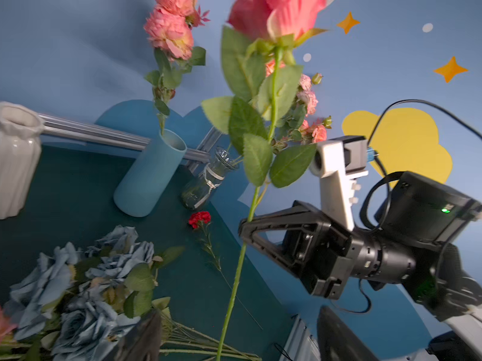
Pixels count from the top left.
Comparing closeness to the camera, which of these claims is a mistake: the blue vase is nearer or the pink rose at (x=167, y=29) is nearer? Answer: the blue vase is nearer
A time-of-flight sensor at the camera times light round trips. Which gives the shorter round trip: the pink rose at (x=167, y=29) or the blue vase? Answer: the pink rose
